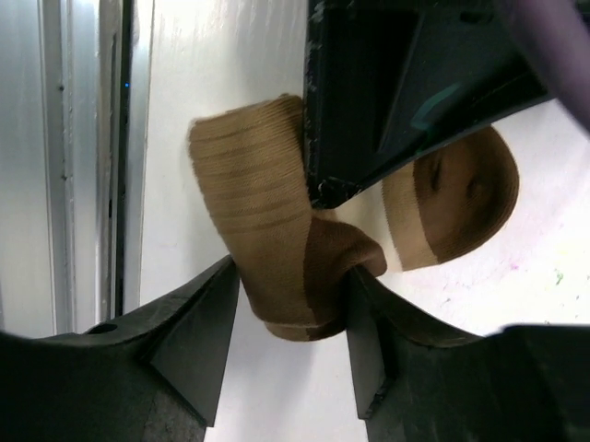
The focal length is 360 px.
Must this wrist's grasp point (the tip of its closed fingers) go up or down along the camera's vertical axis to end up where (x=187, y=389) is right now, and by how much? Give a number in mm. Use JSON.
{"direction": "down", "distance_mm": 22}

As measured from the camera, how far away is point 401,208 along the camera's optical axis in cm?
16.0

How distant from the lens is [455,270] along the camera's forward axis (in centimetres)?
18.4

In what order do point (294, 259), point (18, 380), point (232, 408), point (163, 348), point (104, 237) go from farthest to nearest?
point (232, 408) > point (104, 237) > point (294, 259) > point (163, 348) > point (18, 380)

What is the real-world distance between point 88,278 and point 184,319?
0.100 metres

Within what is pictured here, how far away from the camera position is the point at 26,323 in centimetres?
16.1

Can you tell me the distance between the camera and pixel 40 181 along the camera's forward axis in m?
0.141

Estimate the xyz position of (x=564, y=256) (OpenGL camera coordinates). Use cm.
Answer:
(13.9, -2.0, -19.0)

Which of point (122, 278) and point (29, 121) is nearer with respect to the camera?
point (29, 121)

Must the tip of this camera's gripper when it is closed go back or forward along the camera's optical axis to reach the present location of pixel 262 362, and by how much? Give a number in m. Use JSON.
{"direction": "forward", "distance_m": 0.040}

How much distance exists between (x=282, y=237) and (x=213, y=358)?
46 millimetres

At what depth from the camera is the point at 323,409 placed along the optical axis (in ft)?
0.679

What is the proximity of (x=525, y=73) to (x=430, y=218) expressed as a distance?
76mm

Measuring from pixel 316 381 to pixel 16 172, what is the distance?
0.561ft

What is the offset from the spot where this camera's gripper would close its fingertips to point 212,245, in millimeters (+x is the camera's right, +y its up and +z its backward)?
(-35, 7, -13)

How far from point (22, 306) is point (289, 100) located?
14.7cm

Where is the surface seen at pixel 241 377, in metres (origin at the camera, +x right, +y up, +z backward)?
(-0.032, -0.084, -0.191)

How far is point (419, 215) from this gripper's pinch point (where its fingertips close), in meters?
0.061

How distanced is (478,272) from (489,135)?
0.076 metres

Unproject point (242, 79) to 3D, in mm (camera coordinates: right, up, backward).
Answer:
(-23, 54, -140)

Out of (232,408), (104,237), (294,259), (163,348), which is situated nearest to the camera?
(163,348)

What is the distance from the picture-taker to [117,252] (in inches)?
6.22

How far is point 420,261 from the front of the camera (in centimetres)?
16.8

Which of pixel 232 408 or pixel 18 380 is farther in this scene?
pixel 232 408

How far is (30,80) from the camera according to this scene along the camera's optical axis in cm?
12.9

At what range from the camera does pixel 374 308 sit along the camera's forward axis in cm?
9.1
